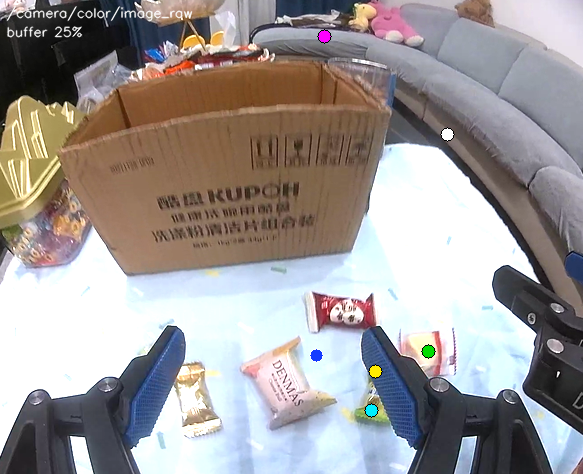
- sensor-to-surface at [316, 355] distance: 202 mm.
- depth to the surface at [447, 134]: 1025 mm.
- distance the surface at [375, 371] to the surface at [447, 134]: 1252 mm.
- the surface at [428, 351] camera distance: 194 mm.
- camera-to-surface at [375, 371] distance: 98 mm.
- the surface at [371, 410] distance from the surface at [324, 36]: 1972 mm.
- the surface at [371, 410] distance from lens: 163 mm.
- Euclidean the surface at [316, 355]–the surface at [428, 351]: 95 mm.
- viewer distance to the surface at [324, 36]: 1472 mm.
